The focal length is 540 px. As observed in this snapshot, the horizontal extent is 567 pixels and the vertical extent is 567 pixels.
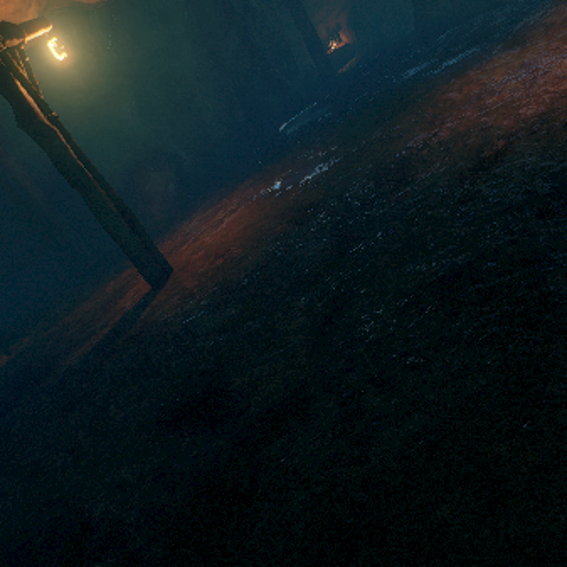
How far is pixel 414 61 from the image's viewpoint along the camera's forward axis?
14.6 metres

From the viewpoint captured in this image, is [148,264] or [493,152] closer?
[493,152]

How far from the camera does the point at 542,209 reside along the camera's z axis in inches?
177

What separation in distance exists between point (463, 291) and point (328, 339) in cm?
120

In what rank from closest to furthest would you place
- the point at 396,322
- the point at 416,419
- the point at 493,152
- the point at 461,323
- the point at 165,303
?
the point at 416,419 < the point at 461,323 < the point at 396,322 < the point at 493,152 < the point at 165,303

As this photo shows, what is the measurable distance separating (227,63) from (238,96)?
1.06 m

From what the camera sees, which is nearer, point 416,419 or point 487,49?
point 416,419

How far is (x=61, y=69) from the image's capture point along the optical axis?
1380 cm

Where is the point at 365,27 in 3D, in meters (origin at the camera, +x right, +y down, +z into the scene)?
(3.74, -11.02, 25.26)

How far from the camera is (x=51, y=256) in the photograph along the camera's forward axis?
15.8 m

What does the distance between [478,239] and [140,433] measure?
3.54 metres

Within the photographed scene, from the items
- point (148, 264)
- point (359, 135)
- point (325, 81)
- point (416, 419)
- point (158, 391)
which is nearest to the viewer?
point (416, 419)

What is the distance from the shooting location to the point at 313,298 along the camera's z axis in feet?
18.1

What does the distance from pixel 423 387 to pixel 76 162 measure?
729cm

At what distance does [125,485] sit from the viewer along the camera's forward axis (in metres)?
4.37

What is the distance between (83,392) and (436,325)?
4.54 m

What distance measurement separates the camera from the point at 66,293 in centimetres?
1326

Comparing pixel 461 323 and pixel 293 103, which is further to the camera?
pixel 293 103

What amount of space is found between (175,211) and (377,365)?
37.7 ft

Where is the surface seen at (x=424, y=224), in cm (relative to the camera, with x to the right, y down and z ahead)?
(141, -55, 537)

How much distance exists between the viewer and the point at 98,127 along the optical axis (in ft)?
51.3

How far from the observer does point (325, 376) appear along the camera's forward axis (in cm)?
413

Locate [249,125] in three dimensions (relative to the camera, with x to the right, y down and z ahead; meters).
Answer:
(-1.02, -5.03, 18.64)
